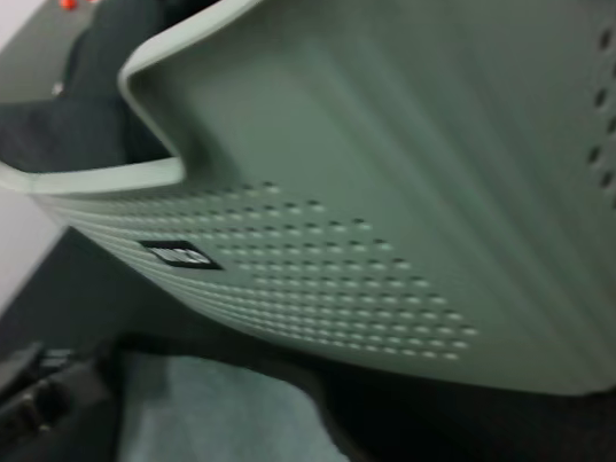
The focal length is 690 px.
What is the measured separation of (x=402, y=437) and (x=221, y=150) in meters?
0.17

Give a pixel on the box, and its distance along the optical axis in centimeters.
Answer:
(419, 197), 18.6 centimeters

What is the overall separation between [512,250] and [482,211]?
18 mm

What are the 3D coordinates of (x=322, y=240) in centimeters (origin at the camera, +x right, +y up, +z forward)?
(0.5, -0.3, 22.5)

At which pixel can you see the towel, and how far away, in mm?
(212, 452), 379 mm

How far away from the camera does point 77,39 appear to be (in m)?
0.45

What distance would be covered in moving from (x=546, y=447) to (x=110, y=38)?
274 mm

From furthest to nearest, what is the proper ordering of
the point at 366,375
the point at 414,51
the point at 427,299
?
the point at 366,375, the point at 427,299, the point at 414,51

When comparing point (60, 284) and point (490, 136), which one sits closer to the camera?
point (490, 136)

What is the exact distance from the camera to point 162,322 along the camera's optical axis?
1.668 feet

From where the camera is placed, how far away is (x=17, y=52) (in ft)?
1.47

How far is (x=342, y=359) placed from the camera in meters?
0.34

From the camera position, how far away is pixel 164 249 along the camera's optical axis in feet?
1.05

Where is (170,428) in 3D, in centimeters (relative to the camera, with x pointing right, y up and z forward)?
(-8.2, -11.8, 41.7)

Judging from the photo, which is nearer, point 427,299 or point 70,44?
point 427,299

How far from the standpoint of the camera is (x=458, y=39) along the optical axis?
0.16m

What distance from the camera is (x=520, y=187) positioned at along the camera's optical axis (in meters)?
0.19

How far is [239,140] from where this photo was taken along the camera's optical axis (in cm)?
19.4

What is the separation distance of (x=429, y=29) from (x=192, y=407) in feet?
1.02
